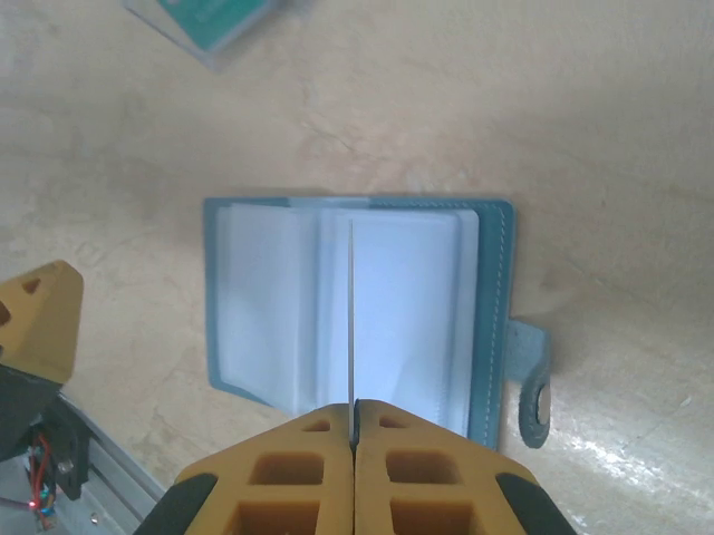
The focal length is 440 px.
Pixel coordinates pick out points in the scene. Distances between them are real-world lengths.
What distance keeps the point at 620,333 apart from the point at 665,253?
2.7 cm

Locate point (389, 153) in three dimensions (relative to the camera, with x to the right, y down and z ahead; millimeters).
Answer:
(14, -45, 175)

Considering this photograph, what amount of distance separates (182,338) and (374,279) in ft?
0.506

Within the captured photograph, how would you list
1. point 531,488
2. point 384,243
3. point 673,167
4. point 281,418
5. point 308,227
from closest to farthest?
point 531,488 < point 673,167 < point 384,243 < point 308,227 < point 281,418

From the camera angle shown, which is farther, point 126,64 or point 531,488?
point 126,64

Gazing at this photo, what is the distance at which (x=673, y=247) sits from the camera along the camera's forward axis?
0.124 m

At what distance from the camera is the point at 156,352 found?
291mm

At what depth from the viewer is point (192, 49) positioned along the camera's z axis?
0.222m

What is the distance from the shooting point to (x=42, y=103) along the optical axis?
0.363 m

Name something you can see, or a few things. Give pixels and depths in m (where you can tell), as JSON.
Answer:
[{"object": "open wallet", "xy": [273, 301], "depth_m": 0.211}, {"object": "thin sheet", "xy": [351, 312]}]

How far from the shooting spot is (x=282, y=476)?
0.073 m

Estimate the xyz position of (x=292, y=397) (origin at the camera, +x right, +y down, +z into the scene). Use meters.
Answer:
(-0.029, 0.062, 0.206)

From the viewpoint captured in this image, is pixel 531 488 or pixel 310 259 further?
pixel 310 259

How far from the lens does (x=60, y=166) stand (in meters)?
0.353

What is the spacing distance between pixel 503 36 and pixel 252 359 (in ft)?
0.580

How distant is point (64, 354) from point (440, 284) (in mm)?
132

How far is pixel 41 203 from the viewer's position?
0.382 meters

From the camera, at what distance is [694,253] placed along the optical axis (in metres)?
0.121
